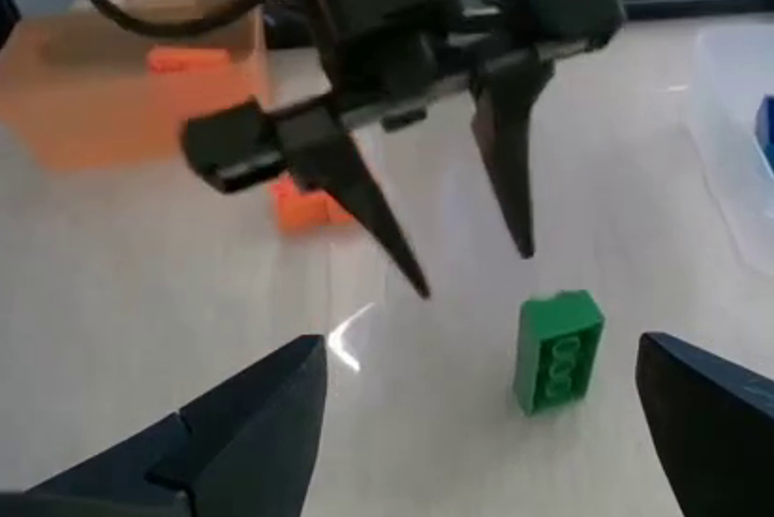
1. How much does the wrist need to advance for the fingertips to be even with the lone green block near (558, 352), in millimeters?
About 138 millimeters along the axis.
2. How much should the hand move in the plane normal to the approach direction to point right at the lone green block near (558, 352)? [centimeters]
To center the lone green block near (558, 352) on the tool axis, the gripper moves 4.1 centimeters to the right and 7.5 centimeters down.
